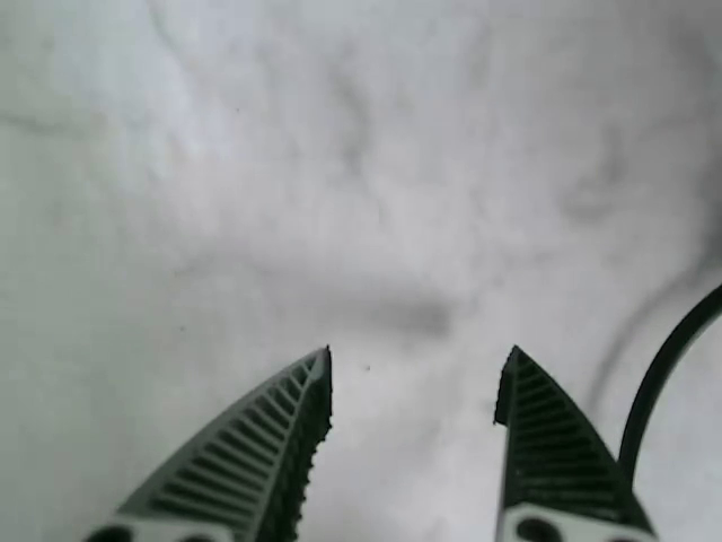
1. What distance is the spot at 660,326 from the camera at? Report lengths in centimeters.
12.3 centimetres
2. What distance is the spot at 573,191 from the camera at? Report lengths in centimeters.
11.4 centimetres
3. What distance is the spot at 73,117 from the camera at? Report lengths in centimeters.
11.6 centimetres
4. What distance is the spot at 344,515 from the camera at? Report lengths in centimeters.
14.7 centimetres
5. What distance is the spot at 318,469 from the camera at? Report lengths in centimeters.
14.2 centimetres
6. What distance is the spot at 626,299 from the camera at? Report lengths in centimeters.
12.1 centimetres
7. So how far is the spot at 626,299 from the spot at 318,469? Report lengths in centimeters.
9.0 centimetres
